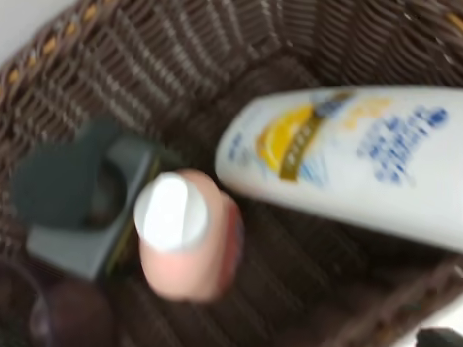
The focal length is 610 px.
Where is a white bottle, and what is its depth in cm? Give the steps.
Position in the image: (409, 162)
Edge pixels: (361, 225), (395, 87)
Apparent size = √((395 - 361)² + (225 - 87)²) = 142 px
Actual size ≈ 5.6 cm
Distance = focal length × actual size / apparent size = 610 × 5.6 / 142 = 24.1 cm
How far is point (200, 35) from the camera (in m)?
0.334
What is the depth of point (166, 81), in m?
0.347
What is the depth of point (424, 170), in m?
0.216
